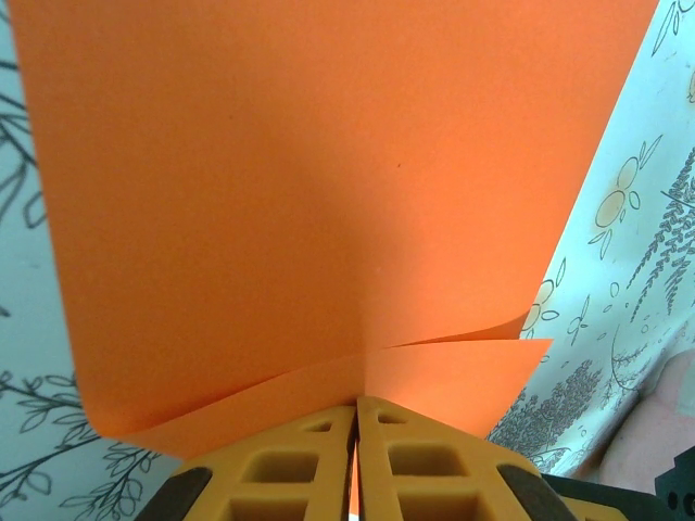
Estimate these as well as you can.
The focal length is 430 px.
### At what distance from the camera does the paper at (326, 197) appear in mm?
65 mm.

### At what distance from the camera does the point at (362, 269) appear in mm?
75 mm.

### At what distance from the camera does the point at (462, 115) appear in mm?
73 mm.

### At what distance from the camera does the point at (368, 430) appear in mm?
74 mm.

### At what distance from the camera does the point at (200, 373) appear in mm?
66 mm.

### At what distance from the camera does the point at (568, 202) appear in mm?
102 mm.

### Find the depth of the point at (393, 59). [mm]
61 mm.

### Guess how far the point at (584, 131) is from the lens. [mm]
93 mm.

